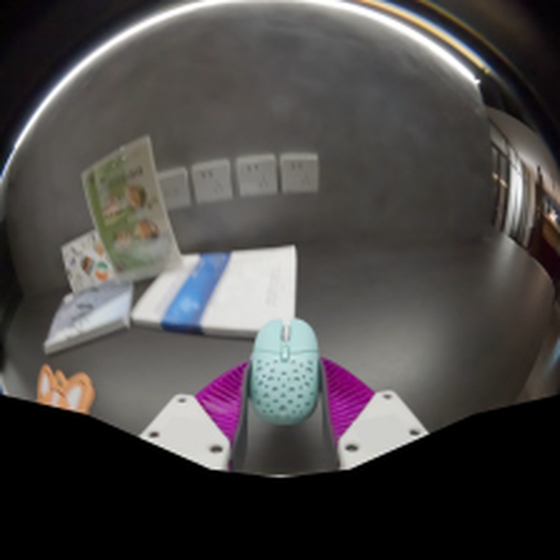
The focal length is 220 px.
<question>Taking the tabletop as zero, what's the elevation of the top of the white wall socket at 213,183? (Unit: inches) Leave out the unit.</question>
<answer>9.0</answer>
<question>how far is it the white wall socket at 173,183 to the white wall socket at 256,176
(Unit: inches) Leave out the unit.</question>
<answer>7.7</answer>
